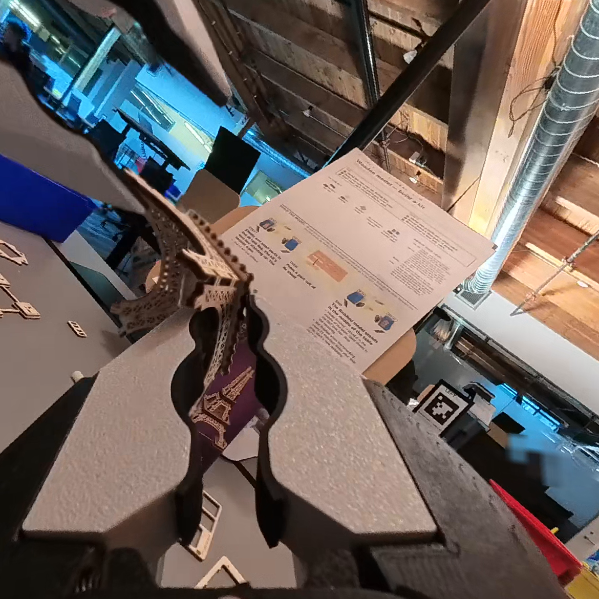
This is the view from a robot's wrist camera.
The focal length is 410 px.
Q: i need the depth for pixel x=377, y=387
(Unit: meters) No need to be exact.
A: About 0.10 meters.
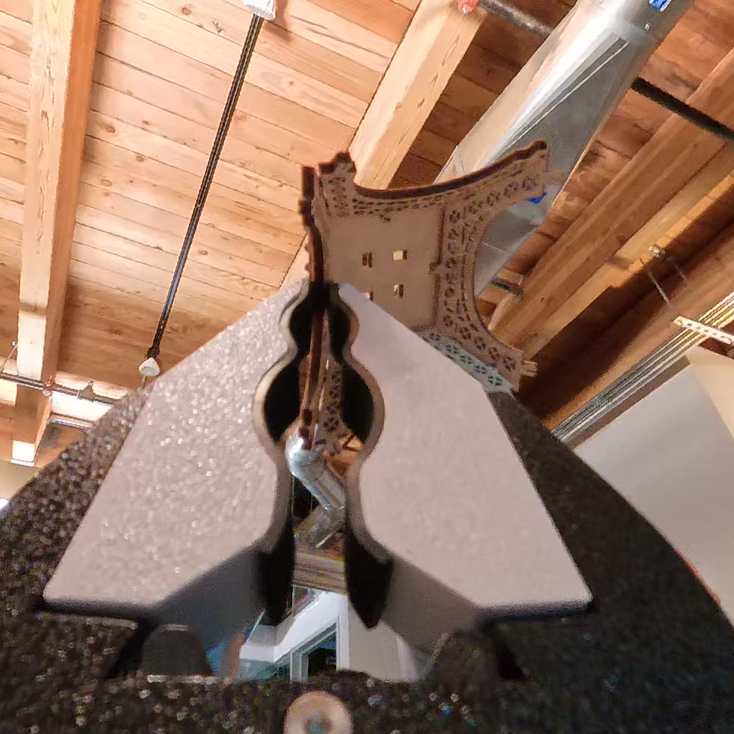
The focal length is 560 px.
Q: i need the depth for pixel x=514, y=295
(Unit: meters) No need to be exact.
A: About 3.19 meters.
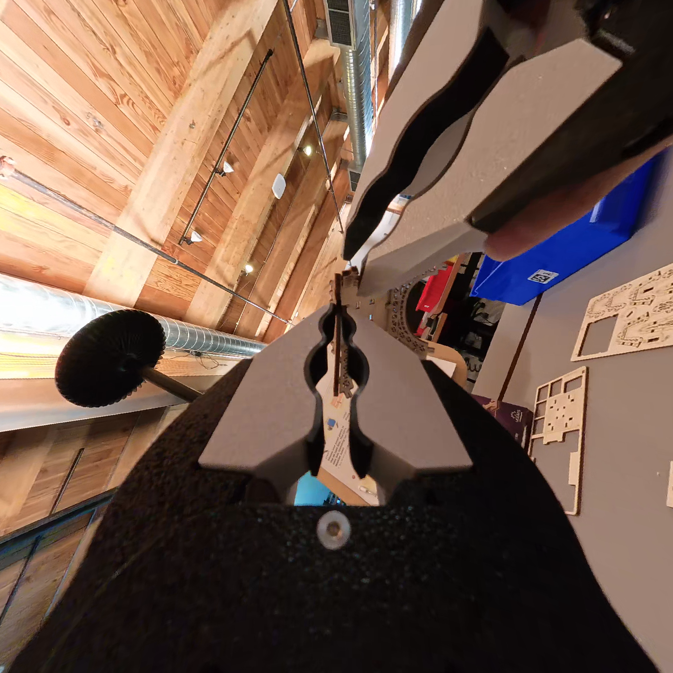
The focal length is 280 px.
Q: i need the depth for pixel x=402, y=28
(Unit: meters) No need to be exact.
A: About 4.85 meters.
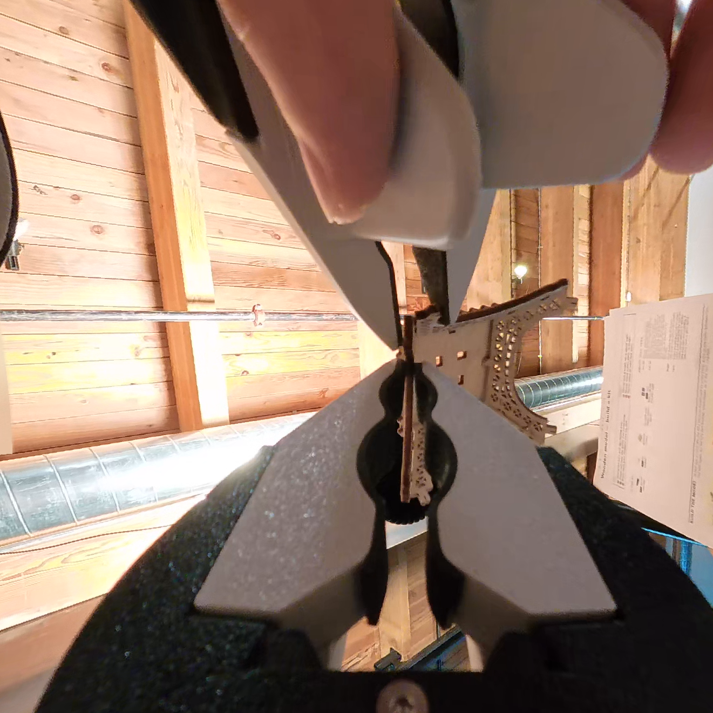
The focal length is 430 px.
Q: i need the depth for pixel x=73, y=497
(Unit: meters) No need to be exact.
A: About 1.49 meters.
